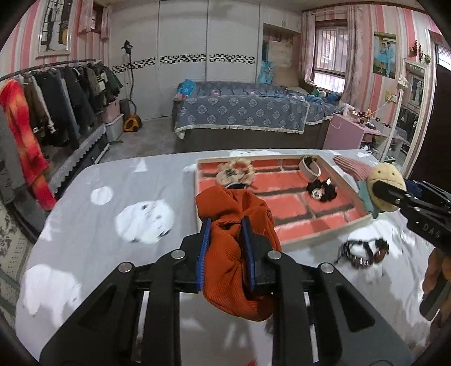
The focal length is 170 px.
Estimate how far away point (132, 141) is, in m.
2.349
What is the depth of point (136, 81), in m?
2.636
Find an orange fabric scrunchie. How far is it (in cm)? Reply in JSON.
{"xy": [234, 222], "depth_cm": 11.6}
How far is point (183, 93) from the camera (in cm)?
223.4
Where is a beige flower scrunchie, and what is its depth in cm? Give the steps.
Position in the image: (235, 173)
Opposite edges: (217, 172), (254, 174)
Span in pixels = √((254 - 217)² + (174 - 172)²) = 37 px
Physical span ≈ 7.9 cm
Distance from the camera = focal length · physical span / span in pixels = 170 · 7.9 / 37 = 36.3 cm
